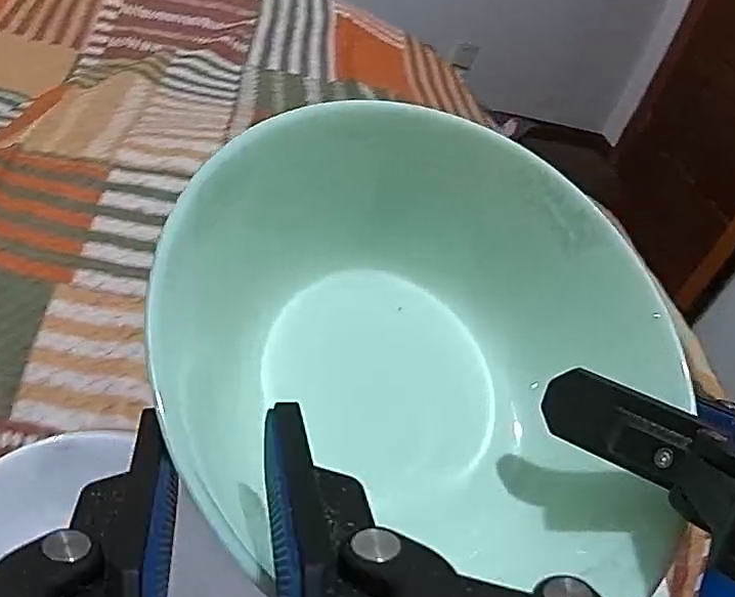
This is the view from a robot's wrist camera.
Prompt: How far off is the point at (552, 148) from whoever took this picture? Answer in centimetres.
Response: 233.3 cm

Prompt: What's the depth to the point at (645, 136)? Answer in centimetres.
Response: 226.1 cm

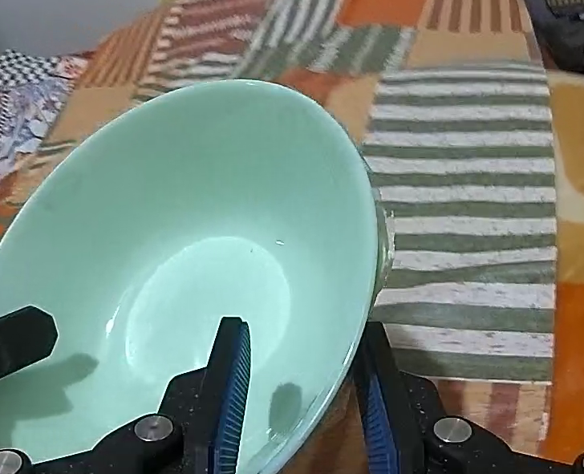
Prompt: How far off is the point at (375, 68) from whoever took this picture? Answer in centimetres.
Response: 44.3 cm

Prompt: What's the depth to the point at (342, 254)? Answer in centimetres.
Response: 13.1 cm

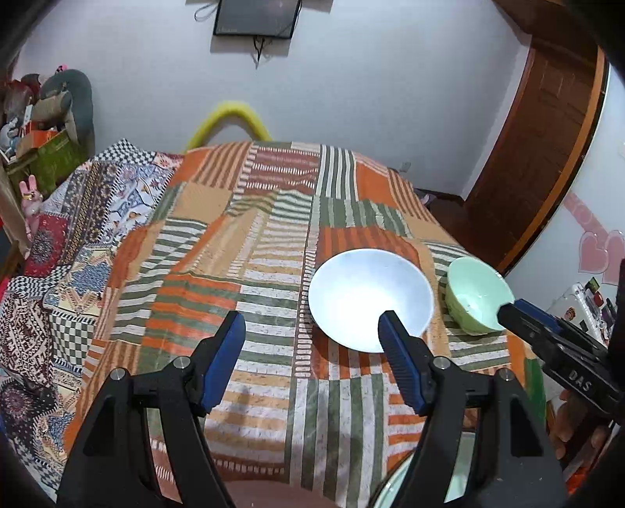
Prompt: How far off is the point at (268, 58) from whoever took this picture? Answer in centimetres.
Response: 94.2 cm

Prompt: What's the depth to the point at (159, 315)? Answer in centimetres.
Response: 24.6 cm

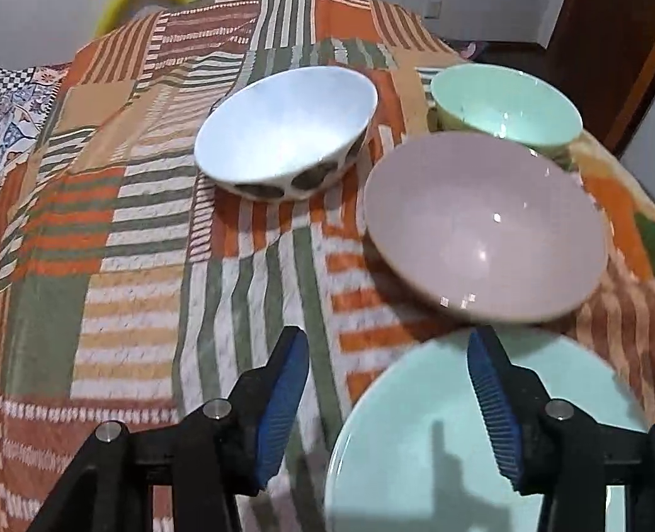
Prompt: How far off is the point at (647, 313) from whoever took this picture? Answer in centimetres.
Response: 20.2 cm

Prompt: What's the depth to the point at (150, 257)? Answer in centimetres.
Response: 27.3 cm

